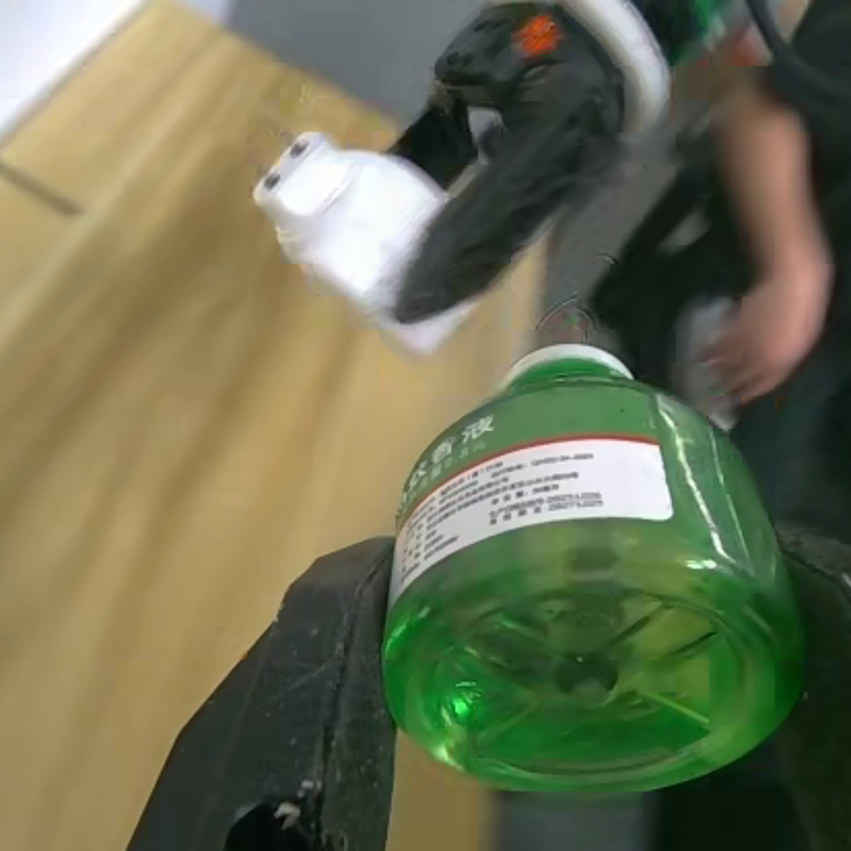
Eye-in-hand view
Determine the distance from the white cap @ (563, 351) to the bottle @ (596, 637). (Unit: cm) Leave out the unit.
4.7
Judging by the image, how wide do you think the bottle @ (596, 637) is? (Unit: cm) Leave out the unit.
3.9
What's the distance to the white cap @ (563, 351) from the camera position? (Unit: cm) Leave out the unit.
11.2
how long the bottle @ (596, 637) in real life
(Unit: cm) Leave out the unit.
5.6
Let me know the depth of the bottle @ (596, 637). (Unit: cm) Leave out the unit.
7.8
